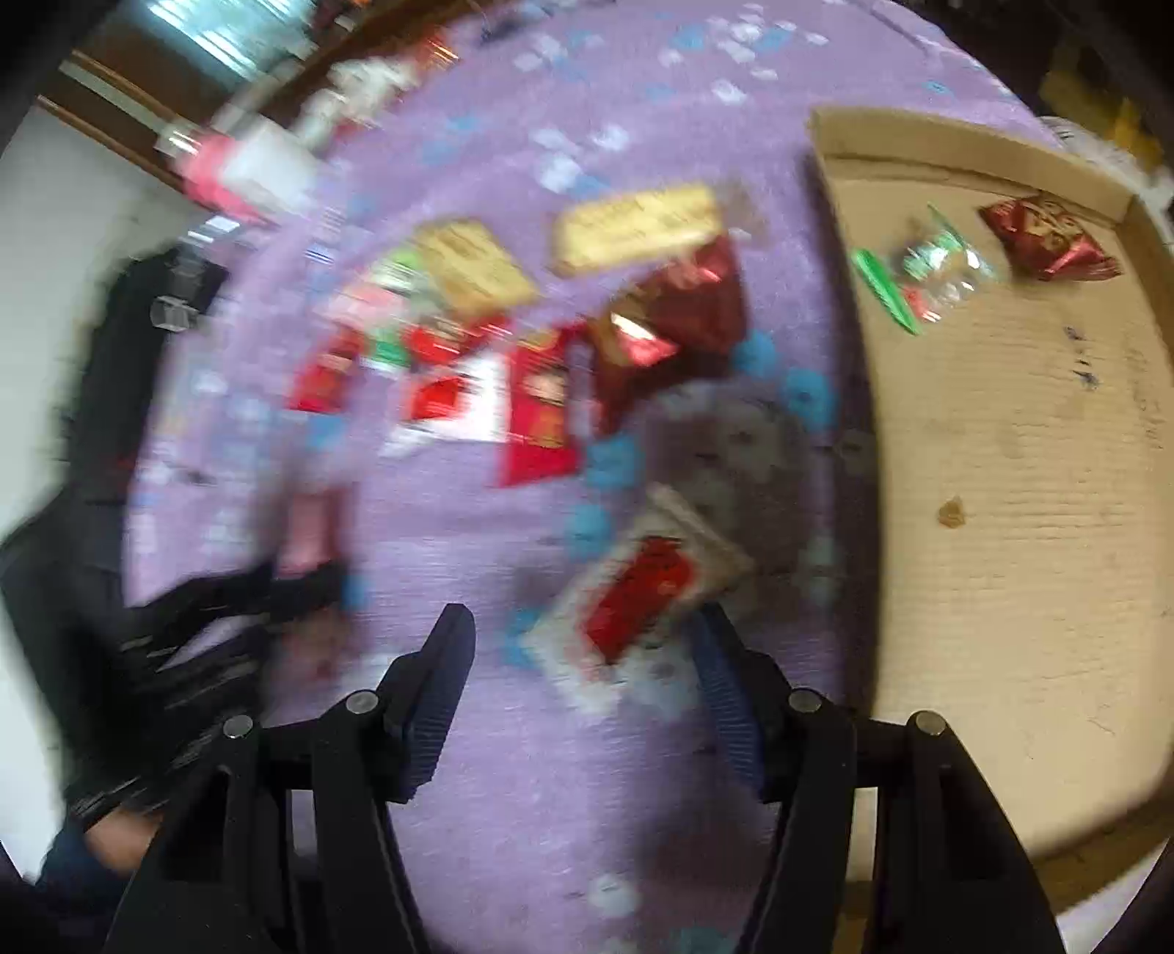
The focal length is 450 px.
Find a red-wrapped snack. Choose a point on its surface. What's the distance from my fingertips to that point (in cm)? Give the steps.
Where the fingertips would meet: pixel (587, 617), depth: about 12.9 cm
Red-wrapped snack: pixel (540, 445), depth: about 15.0 cm
Ahead = object depth - fingertip depth = 15.0 - 12.9 = 2.1 cm
Right of the fingertips: about -1.6 cm
Down from the fingertips: about -5.2 cm
Distance = sqrt(ahead^2 + right^2 + down^2) = sqrt(2.1^2 + (-1.6)^2 + (-5.2)^2) = 5.8 cm
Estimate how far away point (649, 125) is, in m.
0.18
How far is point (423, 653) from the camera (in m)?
0.09
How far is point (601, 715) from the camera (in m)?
0.14
